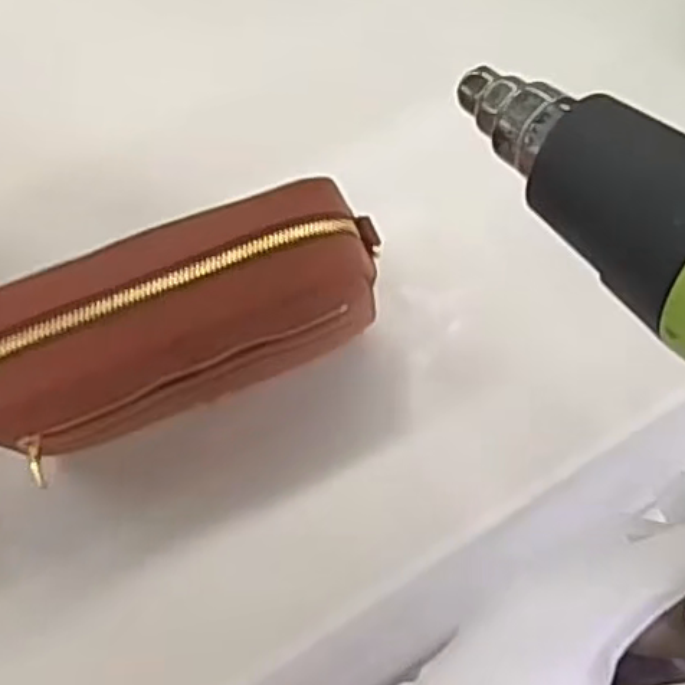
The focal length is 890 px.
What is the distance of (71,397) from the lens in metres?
0.425

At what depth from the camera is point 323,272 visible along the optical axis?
0.423 metres

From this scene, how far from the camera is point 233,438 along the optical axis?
0.533 meters

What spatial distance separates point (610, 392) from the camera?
47.4 cm

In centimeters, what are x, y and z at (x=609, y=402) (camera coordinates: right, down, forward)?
(14.3, 3.1, 47.3)

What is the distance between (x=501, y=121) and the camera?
336 millimetres

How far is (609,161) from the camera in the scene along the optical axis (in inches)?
17.82

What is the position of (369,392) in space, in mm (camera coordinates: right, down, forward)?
(17, 26, 525)

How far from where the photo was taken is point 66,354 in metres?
0.413

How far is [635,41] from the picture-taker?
23.22 inches

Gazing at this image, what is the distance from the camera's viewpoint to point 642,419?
0.465m
